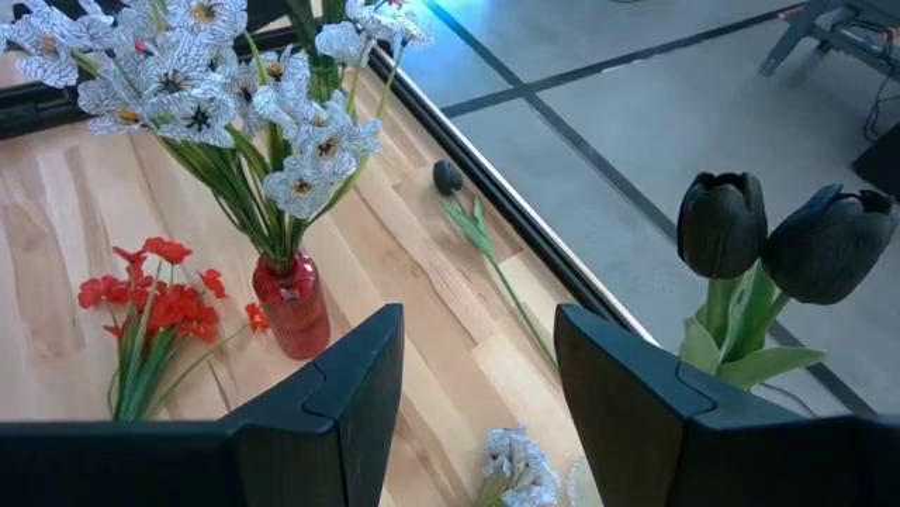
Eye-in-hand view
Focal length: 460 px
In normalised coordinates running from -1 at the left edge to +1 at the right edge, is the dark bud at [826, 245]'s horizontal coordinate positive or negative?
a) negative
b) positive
b
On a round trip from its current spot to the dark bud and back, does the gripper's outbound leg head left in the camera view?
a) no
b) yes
a
